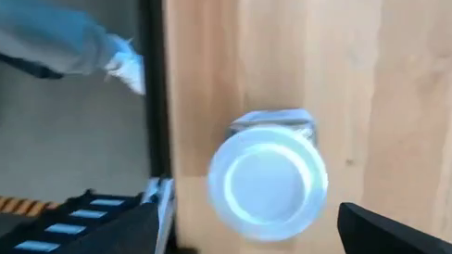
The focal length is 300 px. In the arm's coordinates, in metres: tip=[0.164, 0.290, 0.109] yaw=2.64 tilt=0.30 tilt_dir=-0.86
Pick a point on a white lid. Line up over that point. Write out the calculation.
White lid: pixel (268, 172)
Where the gripper would land: (253, 208)
Gap right in the image ≈ 0.005 m
Gap up in the image ≈ 0.014 m
Image right, in the arm's axes = (cos(yaw), sin(yaw)) = (cos(2.64), sin(2.64)) = (-0.877, 0.481)
Image up, in the arm's axes = (-sin(yaw), cos(yaw)) = (-0.481, -0.877)
Move = gap right * image right + gap up * image up = 0.005 * (-0.877, 0.481) + 0.014 * (-0.481, -0.877) = (-0.011, -0.010) m
Goal = tip + move = (0.164, 0.290) + (-0.011, -0.010) = (0.153, 0.280) m
Distance to move = sqrt((-0.011)^2 + (-0.010)^2) = 0.015 m
Already lined up (within 0.02 m)? 0.015 < 0.02, so yes
